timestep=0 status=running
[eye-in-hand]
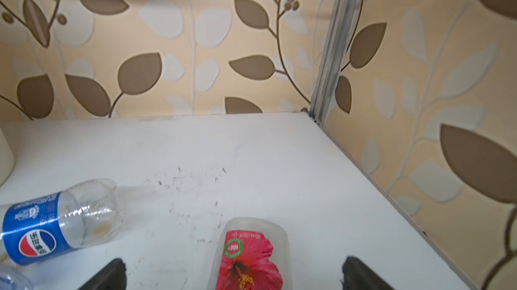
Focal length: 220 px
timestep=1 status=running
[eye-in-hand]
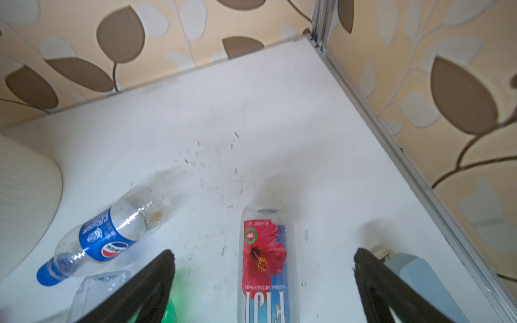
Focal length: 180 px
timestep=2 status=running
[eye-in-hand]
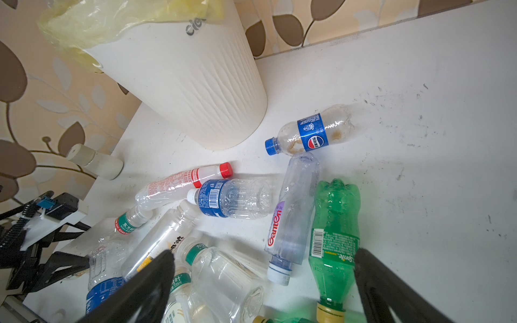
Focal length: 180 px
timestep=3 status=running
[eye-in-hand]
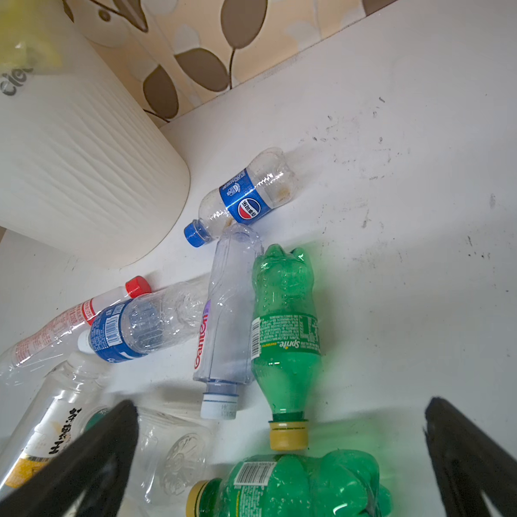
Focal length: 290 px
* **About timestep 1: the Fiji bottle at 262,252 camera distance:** 18.8 centimetres
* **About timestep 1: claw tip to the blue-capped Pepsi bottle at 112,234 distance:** 22.7 centimetres
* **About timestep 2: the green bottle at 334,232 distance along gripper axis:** 9.5 centimetres
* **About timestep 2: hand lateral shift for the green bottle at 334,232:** 8.6 centimetres right
